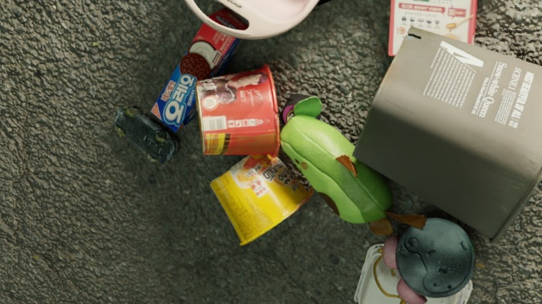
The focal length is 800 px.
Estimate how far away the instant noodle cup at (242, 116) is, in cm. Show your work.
Edge pixels: (264, 65), (264, 155)
Actual span ~ 13.3 cm
Span in the image = 155 - 65 = 90 px
Depth = focal length * actual span / span in the image = 800 * 13.3 / 90 = 118.2 cm
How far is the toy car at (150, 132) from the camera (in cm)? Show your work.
Edge pixels: (119, 110), (174, 155)
Actual span ~ 11.7 cm
Span in the image = sqrt((174 - 119)**2 + (155 - 110)**2) = 71 px
Depth = focal length * actual span / span in the image = 800 * 11.7 / 71 = 131.8 cm
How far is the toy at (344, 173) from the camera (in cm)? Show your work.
Edge pixels: (298, 95), (417, 228)
Actual span ~ 25.8 cm
Span in the image = sqrt((417 - 298)**2 + (228 - 95)**2) = 178 px
Depth = focal length * actual span / span in the image = 800 * 25.8 / 178 = 116.0 cm
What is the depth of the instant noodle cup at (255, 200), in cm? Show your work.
Edge pixels: (240, 243), (312, 191)
Actual span ~ 13.9 cm
Span in the image = sqrt((312 - 240)**2 + (243 - 191)**2) = 89 px
Depth = focal length * actual span / span in the image = 800 * 13.9 / 89 = 124.9 cm
